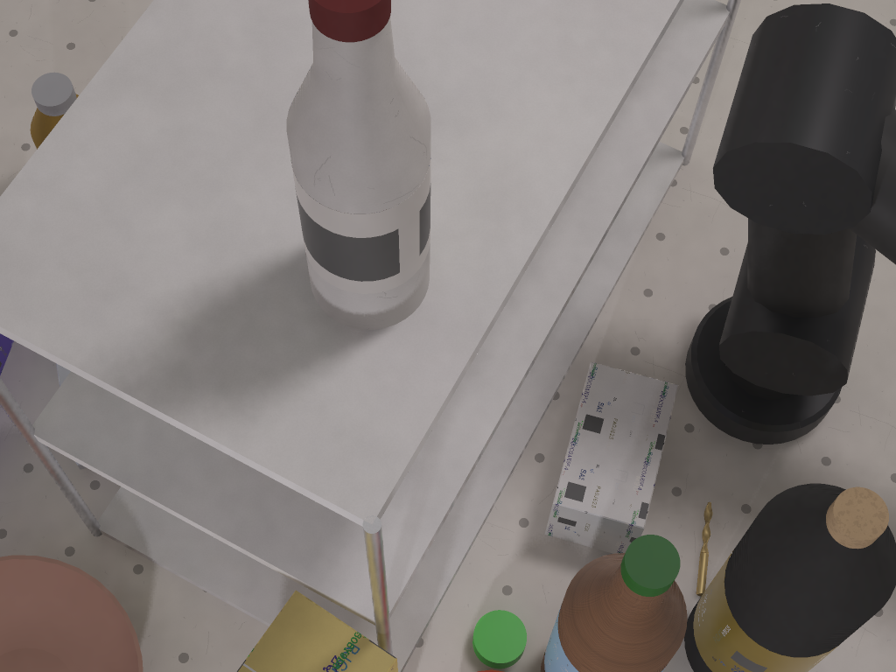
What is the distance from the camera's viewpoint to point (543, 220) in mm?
735

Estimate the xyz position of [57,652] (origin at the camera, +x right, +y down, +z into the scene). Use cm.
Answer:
(-28.3, 22.9, 104.1)

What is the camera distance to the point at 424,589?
105.7cm

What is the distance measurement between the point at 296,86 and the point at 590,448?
391mm

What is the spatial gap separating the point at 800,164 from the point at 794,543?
213 mm

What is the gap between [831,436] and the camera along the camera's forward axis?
112.5 cm

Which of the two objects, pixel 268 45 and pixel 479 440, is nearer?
pixel 268 45

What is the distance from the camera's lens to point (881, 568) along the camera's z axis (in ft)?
2.66

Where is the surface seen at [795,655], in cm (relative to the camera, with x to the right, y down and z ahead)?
(21.6, 19.9, 89.3)

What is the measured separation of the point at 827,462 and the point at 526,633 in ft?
0.91

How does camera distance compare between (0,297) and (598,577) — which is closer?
(0,297)

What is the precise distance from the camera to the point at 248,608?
1.05 meters

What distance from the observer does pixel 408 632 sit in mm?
1044

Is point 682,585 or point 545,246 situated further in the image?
point 682,585

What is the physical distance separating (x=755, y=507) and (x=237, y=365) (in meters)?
0.54

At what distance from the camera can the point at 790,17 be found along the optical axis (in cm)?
82.6

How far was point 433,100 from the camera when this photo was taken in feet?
2.51
